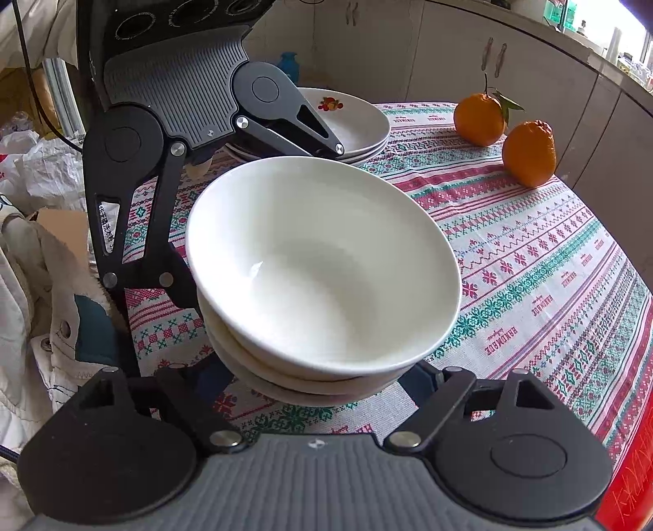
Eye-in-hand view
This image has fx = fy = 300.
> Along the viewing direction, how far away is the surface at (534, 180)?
30.7 cm
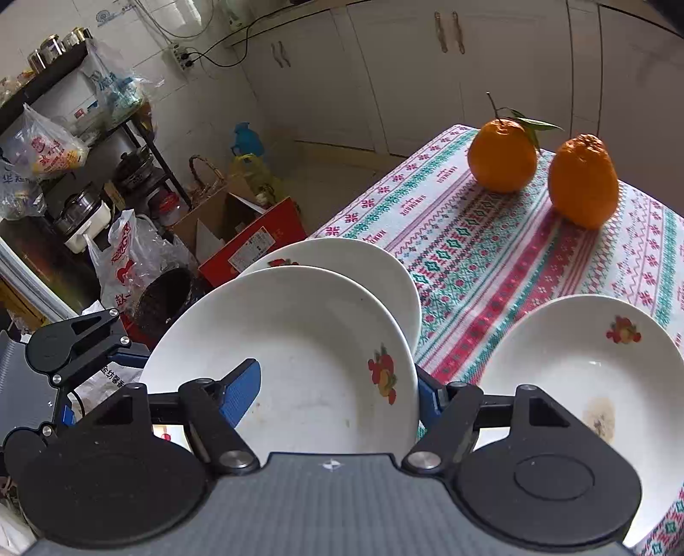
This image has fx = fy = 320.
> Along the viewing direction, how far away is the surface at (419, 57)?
80.3 cm
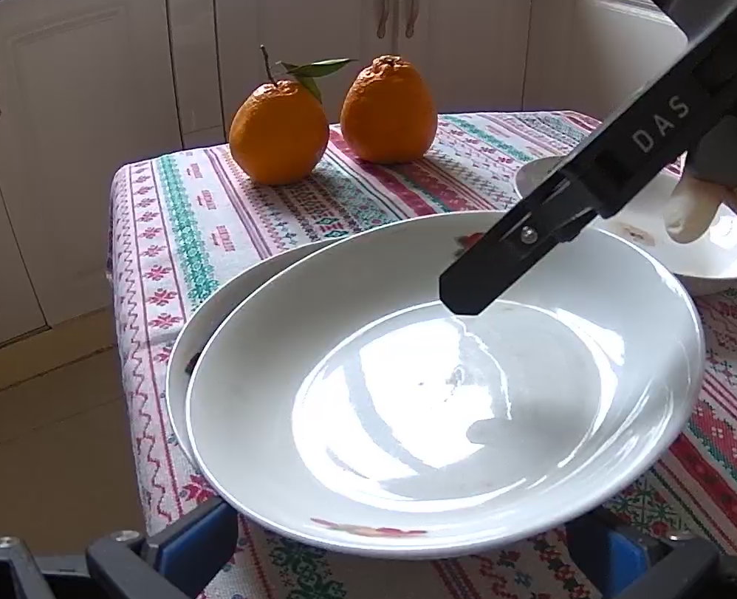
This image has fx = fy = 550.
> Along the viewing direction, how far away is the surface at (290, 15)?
97.1 cm
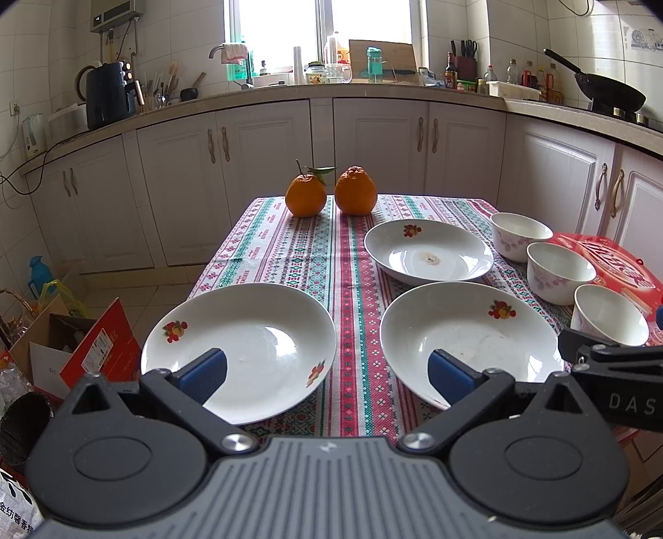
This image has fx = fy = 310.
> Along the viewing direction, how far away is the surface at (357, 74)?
129.2 cm
